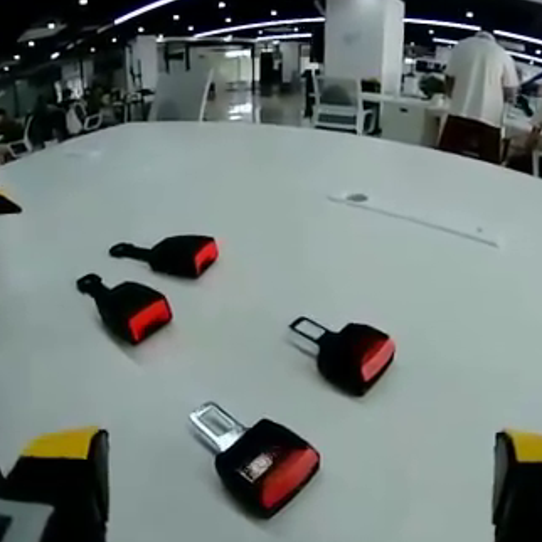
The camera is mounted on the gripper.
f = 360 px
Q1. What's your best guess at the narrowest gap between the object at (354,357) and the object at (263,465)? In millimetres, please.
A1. 66 mm

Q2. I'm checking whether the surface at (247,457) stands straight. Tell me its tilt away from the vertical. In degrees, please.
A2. 77°

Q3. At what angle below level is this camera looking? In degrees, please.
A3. 32°

